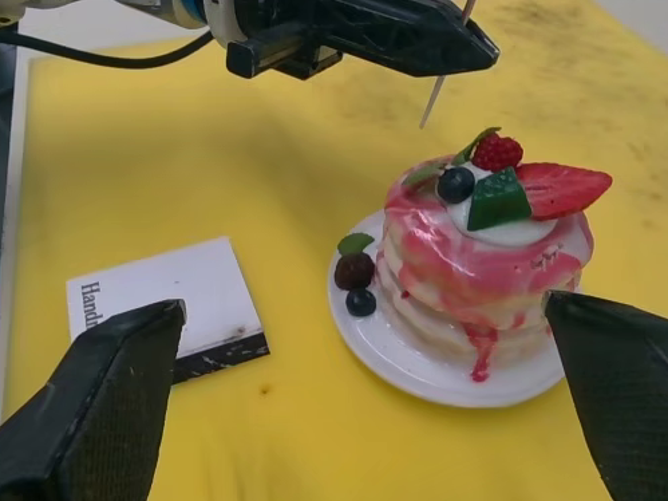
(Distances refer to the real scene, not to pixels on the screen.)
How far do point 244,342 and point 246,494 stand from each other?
67 millimetres

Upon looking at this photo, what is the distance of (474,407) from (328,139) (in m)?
0.200

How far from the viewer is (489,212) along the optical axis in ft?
0.647

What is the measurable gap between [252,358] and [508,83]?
29.8cm

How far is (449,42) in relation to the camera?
0.697 ft

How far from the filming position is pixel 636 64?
0.428 meters

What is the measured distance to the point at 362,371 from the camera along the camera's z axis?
239mm

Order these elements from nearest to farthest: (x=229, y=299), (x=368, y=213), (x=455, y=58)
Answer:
(x=455, y=58) < (x=229, y=299) < (x=368, y=213)

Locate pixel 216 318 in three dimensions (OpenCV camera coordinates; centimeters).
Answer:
(-5.7, 3.2, 24.9)

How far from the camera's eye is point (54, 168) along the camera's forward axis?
0.330 m

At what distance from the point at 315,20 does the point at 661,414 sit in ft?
0.679

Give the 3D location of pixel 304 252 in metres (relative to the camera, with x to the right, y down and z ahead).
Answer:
(-0.016, 0.001, 0.284)

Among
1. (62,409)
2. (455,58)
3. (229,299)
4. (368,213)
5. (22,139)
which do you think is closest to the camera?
(62,409)

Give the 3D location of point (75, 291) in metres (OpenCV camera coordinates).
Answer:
(-0.129, 0.020, 0.256)

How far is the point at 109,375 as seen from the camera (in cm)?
6.9

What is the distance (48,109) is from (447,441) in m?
0.353

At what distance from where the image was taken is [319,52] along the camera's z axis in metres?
0.244

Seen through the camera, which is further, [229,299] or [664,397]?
[229,299]

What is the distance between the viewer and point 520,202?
0.195m

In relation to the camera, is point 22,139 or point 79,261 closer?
point 79,261

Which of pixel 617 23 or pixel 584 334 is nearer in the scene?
pixel 584 334

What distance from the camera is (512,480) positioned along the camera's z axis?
0.689ft

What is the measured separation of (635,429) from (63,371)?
0.082 meters
